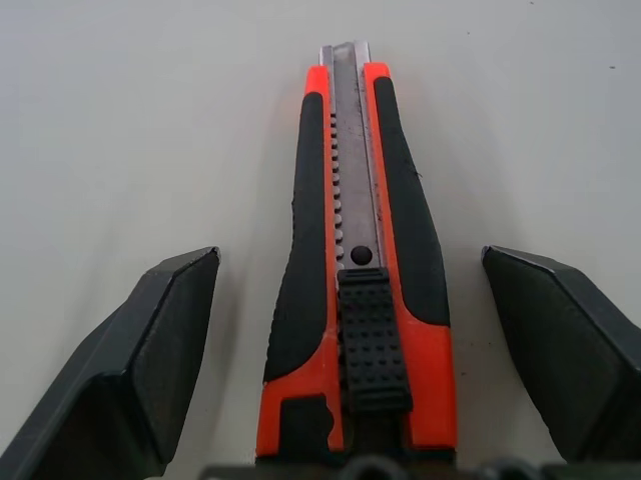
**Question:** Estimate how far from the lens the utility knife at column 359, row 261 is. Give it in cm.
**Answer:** 8.8

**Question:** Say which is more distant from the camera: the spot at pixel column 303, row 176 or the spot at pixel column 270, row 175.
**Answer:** spot at pixel column 270, row 175

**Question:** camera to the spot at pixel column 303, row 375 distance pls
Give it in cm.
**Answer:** 6.9

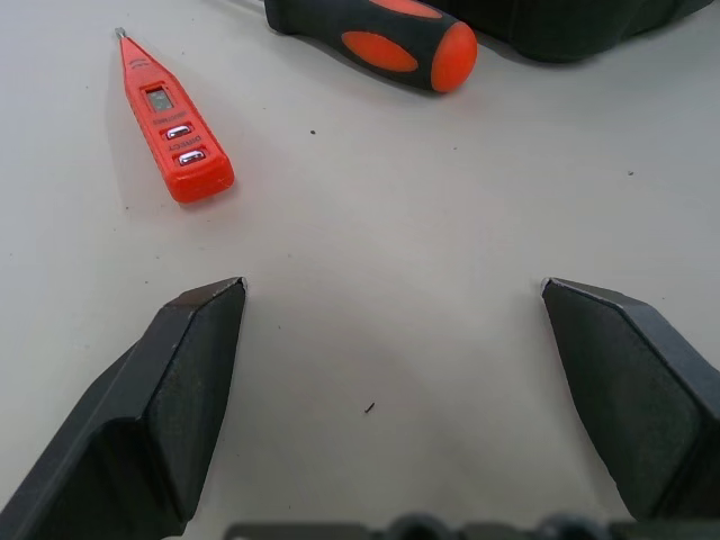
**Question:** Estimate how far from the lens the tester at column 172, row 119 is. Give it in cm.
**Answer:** 13.2

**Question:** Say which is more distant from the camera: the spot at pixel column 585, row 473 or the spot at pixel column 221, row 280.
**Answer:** spot at pixel column 221, row 280

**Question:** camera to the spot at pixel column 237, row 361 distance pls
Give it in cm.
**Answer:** 9.8

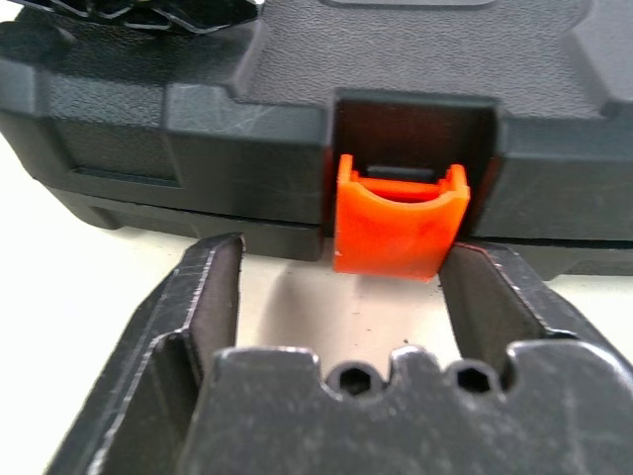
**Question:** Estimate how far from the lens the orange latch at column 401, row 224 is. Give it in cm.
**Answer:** 9.0

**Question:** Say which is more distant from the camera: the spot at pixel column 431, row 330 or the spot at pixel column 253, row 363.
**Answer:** spot at pixel column 431, row 330

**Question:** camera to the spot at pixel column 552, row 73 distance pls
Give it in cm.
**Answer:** 9.2

